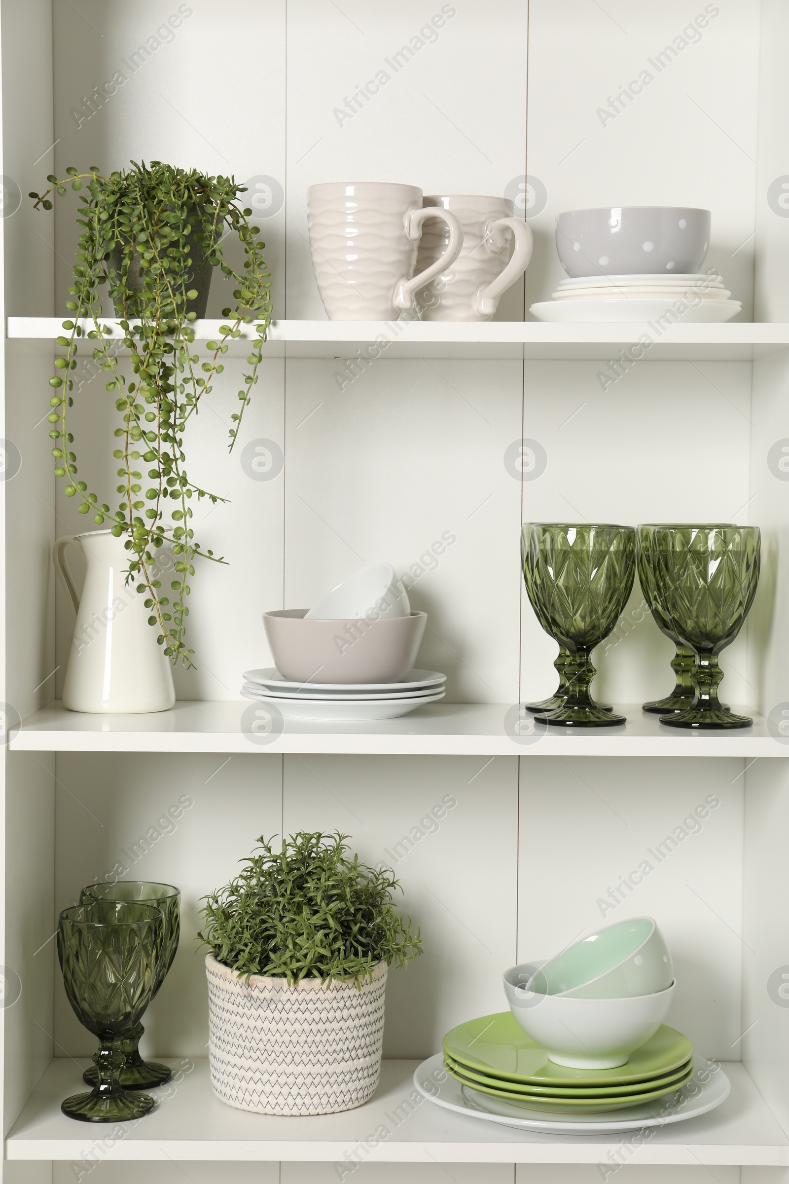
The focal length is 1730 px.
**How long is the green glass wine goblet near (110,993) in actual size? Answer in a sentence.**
A ruler laid along the green glass wine goblet near (110,993) would read about 0.17m.

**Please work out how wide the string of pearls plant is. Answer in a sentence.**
The width across the string of pearls plant works out to 0.15m.

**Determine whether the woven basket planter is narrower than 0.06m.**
nope

